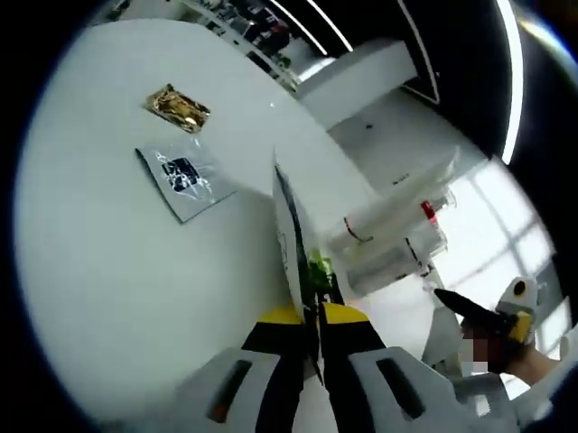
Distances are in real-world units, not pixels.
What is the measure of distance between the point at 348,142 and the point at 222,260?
331.8cm

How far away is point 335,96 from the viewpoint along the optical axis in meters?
2.245

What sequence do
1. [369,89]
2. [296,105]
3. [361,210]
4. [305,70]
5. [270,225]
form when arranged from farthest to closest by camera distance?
[305,70]
[369,89]
[296,105]
[361,210]
[270,225]

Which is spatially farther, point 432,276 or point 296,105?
point 432,276

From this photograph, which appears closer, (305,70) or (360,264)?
(360,264)

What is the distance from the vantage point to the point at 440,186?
177 millimetres

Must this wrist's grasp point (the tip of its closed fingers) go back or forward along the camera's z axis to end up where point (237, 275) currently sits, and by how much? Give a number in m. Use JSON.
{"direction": "back", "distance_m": 0.022}

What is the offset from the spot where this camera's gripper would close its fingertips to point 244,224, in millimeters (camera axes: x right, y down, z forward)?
(-42, -49, 6)

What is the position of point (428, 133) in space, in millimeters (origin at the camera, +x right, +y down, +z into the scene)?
(1822, -1336, 2227)

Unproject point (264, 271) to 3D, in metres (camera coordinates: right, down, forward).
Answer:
(-0.028, 0.032, 0.120)

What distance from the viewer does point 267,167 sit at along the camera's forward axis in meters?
0.207

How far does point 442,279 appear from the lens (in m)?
1.719

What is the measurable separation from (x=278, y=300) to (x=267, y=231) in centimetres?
5.5

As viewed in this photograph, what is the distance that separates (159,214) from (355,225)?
0.181 metres

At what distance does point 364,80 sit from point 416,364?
2.949 metres

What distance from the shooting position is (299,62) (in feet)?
12.502

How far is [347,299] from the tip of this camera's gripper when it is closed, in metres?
0.083

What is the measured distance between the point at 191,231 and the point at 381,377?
110 mm

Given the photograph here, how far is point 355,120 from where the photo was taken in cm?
304.6

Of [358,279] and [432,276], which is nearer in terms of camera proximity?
[358,279]

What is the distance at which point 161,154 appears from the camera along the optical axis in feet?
0.305

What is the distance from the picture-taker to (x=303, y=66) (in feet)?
12.883

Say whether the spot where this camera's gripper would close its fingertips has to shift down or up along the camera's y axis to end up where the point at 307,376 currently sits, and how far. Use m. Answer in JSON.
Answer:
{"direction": "down", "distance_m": 0.048}

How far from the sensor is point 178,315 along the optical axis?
63 mm

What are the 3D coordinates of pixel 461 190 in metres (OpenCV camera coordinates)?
(1.944, -0.403, 1.801)

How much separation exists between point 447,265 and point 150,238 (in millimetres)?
2407

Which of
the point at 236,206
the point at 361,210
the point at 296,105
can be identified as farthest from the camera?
the point at 296,105
